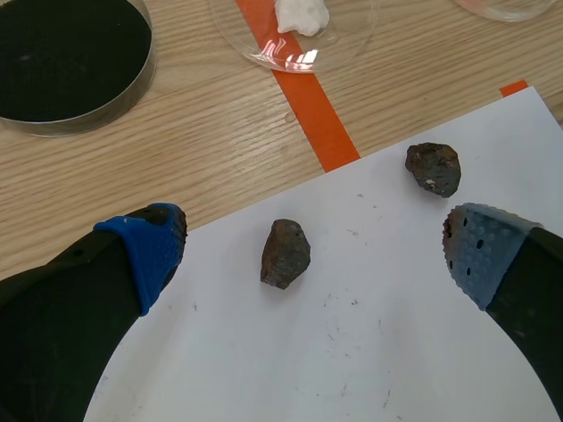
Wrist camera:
How far away from the viewer does the brown mineral @ x=286, y=253 sit? Roughly is fine. Answer: Approx. 5 inches.
Of point x=162, y=118 and point x=335, y=407, which sits deeper in the scene? Answer: Point x=162, y=118.
Taking depth into account, what's the distance between point x=368, y=125 and the brown mineral @ x=286, y=253? Roughly is fine. Answer: Approx. 3 inches.
